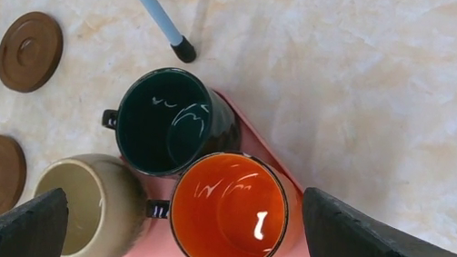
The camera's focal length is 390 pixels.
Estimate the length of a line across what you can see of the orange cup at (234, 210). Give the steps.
Real span ≈ 9.2 cm
Edge pixels: (185, 253), (280, 172)
Span in pixels = √((280 − 185)² + (253 − 172)²) = 125 px
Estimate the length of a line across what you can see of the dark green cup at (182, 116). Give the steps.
Real span ≈ 9.3 cm
Edge pixels: (122, 155), (217, 95)
Span in pixels = √((217 − 122)² + (155 − 95)²) = 112 px
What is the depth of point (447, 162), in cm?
30.2
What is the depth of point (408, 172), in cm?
31.2
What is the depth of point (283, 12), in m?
0.381
